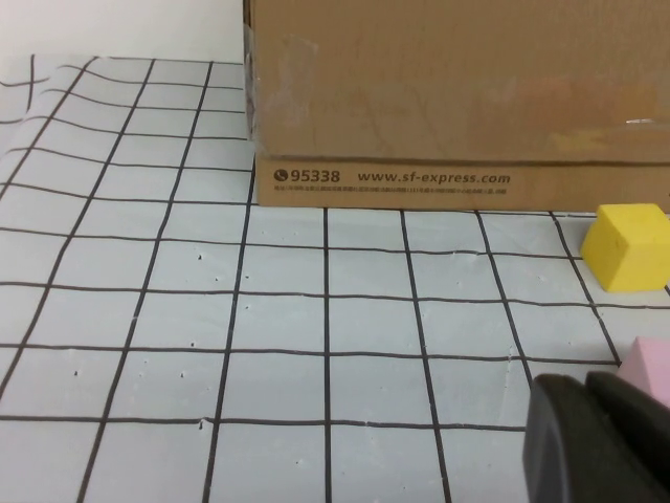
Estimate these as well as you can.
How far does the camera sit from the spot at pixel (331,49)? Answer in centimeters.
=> 33 cm.
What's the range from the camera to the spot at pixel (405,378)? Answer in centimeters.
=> 31 cm.
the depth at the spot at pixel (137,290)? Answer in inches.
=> 14 in.
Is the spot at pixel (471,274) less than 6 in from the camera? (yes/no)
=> No.
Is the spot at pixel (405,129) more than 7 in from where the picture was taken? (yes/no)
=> Yes.
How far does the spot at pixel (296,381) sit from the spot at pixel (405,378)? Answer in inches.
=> 2 in.
